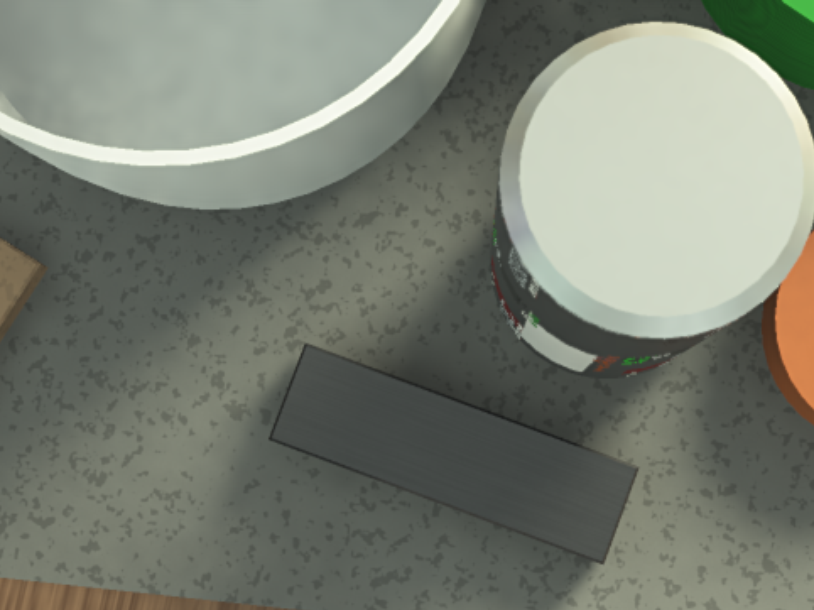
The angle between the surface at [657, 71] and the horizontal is 0 degrees.
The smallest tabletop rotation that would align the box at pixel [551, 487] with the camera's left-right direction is 21 degrees.
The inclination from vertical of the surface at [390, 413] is 90 degrees.
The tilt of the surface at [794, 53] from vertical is 0 degrees.
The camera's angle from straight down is 7 degrees.
